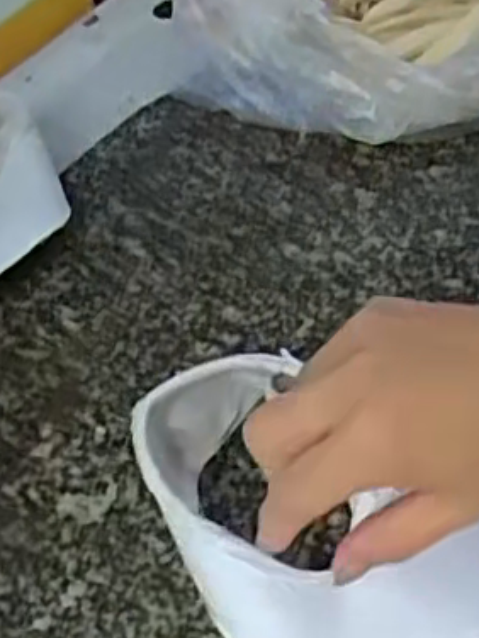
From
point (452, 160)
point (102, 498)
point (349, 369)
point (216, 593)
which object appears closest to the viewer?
point (349, 369)

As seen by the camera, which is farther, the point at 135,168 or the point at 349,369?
the point at 135,168

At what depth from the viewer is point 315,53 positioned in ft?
1.554

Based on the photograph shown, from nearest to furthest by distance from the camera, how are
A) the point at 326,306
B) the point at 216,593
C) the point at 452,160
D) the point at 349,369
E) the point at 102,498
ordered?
the point at 349,369
the point at 216,593
the point at 102,498
the point at 326,306
the point at 452,160

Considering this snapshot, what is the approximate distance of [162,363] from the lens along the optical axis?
0.466 m

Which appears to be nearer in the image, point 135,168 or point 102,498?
point 102,498

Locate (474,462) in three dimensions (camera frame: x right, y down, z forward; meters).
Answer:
(0.072, 0.044, 0.294)

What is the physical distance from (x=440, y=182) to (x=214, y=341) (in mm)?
153

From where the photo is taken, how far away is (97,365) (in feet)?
1.545

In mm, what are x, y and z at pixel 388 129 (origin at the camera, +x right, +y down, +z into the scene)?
(75, -96, 484)

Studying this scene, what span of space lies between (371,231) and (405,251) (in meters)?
0.022

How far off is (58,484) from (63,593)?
5.0 cm

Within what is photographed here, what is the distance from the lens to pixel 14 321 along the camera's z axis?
0.497 metres

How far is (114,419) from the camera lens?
0.449 metres

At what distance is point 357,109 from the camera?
18.57 inches

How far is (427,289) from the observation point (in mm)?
471

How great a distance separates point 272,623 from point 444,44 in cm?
32.1

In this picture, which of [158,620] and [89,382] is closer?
[158,620]

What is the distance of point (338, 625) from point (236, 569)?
0.139 ft

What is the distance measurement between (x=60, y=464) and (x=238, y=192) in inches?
7.09

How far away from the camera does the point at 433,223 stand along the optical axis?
0.493m

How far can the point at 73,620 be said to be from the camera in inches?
15.41

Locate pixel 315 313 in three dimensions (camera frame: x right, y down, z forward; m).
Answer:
(0.037, -0.003, 0.467)
